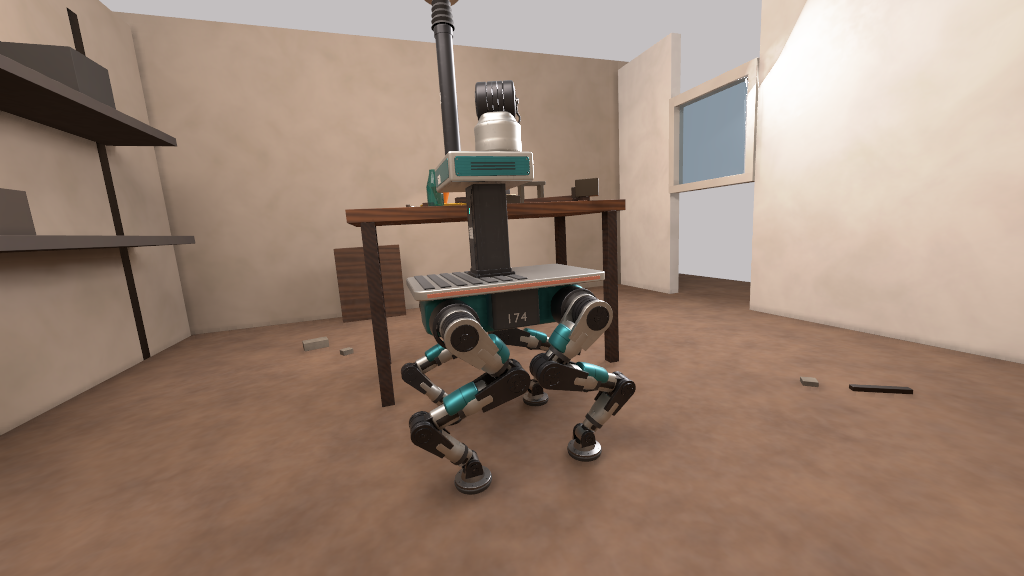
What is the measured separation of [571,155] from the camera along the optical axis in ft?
12.52

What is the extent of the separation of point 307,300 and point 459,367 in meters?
1.98

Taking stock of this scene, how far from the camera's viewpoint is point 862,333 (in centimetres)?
206.1

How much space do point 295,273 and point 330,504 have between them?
263.5cm

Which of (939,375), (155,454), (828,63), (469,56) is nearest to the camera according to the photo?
(155,454)

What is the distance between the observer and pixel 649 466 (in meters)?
1.05

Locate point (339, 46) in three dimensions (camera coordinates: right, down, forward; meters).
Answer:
(-1.388, -1.943, 3.040)

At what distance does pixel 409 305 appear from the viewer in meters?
3.48

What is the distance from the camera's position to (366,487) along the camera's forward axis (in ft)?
3.39

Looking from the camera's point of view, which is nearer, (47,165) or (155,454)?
(155,454)

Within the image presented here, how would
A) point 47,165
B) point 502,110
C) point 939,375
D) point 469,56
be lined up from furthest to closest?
point 469,56, point 47,165, point 939,375, point 502,110

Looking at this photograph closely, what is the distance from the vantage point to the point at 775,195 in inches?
96.62

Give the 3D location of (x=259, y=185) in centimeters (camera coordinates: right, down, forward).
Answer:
(-199.4, -81.0, 298.4)

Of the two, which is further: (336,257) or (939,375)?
(336,257)

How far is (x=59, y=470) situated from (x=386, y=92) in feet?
9.90

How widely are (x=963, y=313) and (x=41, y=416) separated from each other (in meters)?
4.08

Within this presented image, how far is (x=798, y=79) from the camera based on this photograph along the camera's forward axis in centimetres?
225.2

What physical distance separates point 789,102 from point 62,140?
13.182ft

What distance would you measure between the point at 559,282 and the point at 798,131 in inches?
87.57

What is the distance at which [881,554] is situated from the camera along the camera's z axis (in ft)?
2.44

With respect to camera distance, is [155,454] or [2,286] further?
[2,286]

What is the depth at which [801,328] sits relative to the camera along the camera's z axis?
2213 mm

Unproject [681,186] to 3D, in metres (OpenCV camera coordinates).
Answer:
(1.423, -0.852, 3.172)
